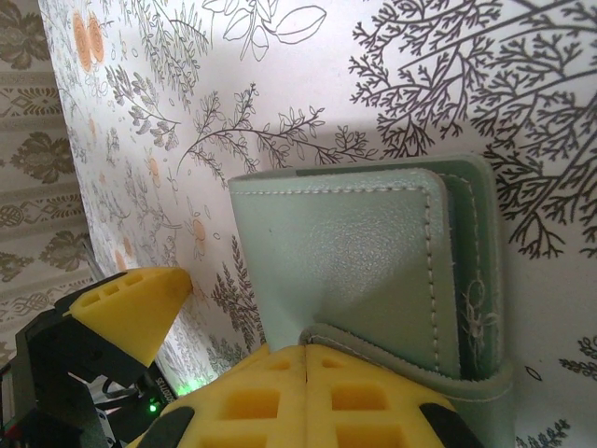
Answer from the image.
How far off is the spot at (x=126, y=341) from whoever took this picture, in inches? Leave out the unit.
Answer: 8.0
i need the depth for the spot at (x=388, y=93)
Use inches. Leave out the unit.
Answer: 3.2
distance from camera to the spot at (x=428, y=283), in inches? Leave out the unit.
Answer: 2.7
